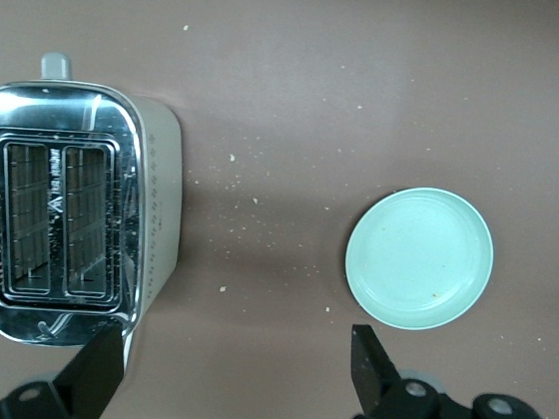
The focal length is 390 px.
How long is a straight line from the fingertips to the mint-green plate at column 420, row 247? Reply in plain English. Distance is 43.1 cm.
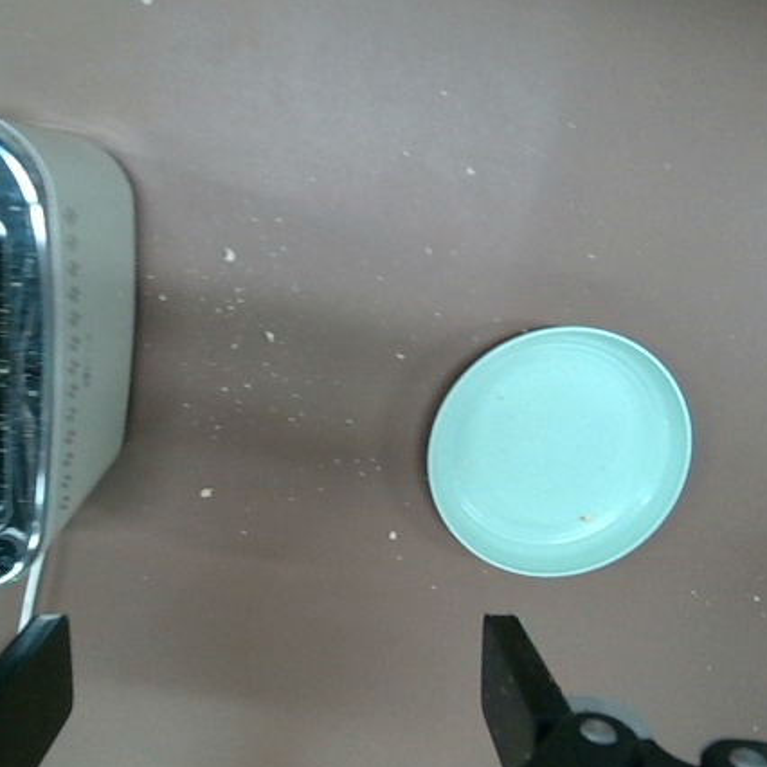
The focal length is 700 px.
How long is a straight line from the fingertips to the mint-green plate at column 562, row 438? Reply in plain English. Distance is 41.8 cm.
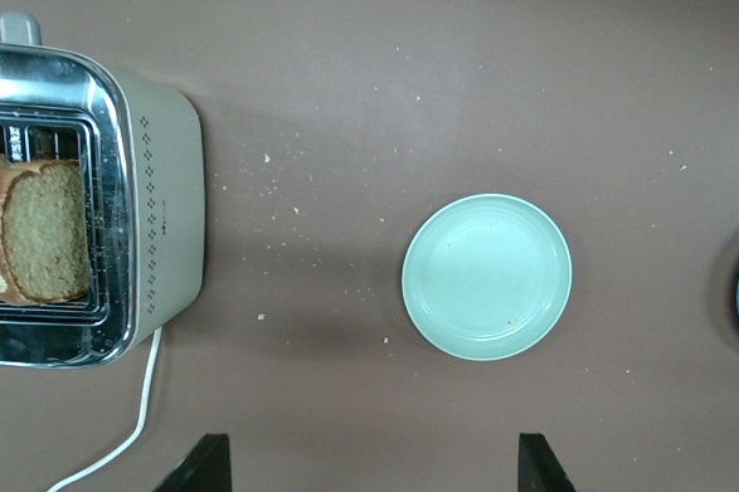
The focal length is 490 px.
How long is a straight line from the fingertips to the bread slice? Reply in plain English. Distance is 32.8 cm.
